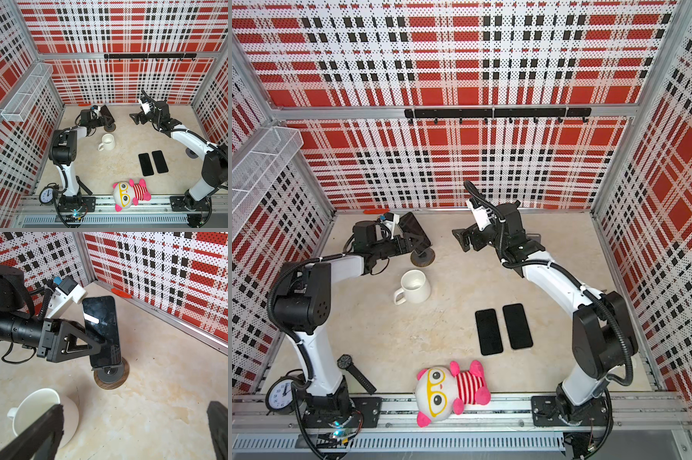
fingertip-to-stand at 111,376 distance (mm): 300
